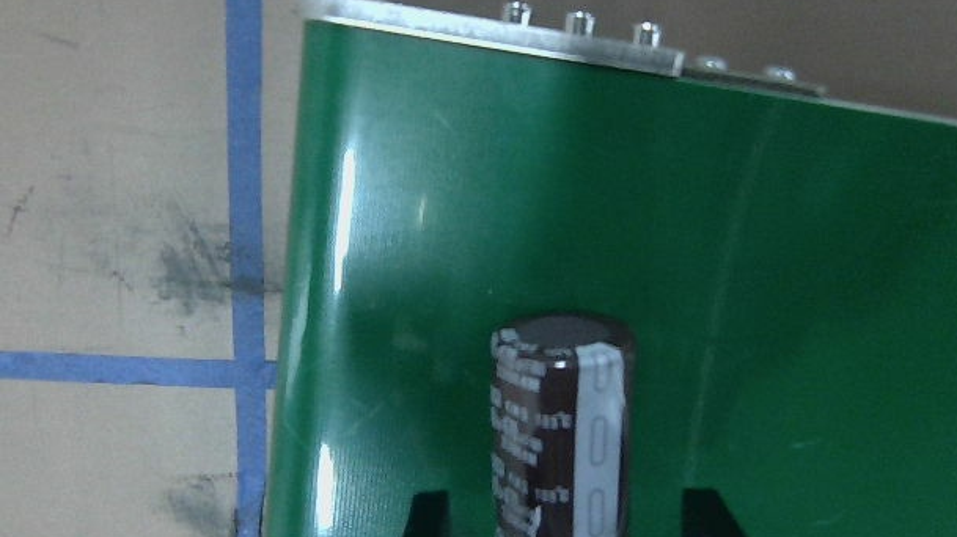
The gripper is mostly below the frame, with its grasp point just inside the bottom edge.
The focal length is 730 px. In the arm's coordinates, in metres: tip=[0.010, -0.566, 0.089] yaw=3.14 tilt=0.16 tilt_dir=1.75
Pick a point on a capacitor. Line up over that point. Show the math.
Capacitor: at (563, 448)
Spot straight below the gripper: (562, 525)
Gap right in the image ≈ 0.000 m
Gap up in the image ≈ 0.019 m
Image right, in the arm's axes = (cos(yaw), sin(yaw)) = (cos(3.14), sin(3.14)) = (-1.000, 0.002)
Image up, in the arm's axes = (-sin(yaw), cos(yaw)) = (-0.002, -1.000)
Move = gap right * image right + gap up * image up = 0.000 * (-1.000, 0.002) + 0.019 * (-0.002, -1.000) = (0.000, -0.019) m
Target = tip + move = (0.010, -0.566) + (0.000, -0.019) = (0.010, -0.585) m
Distance to move = sqrt(0.000^2 + (-0.019)^2) = 0.019 m
Lined up to begin with (within 0.02 m)? 0.019 < 0.02, so yes
